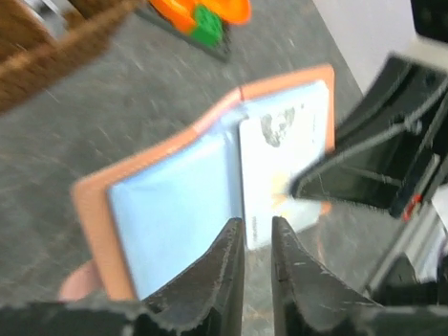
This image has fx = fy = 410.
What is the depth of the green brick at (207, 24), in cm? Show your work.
Physical size ≈ 3.5 cm
Edge pixels: (205, 44), (210, 11)
Apparent size = √((210 − 205)² + (44 − 11)²) = 33 px
Distance = focal length × physical size / apparent size = 410 × 3.5 / 33 = 43.5 cm
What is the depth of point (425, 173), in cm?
27.0
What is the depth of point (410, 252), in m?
0.638
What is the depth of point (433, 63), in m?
0.277
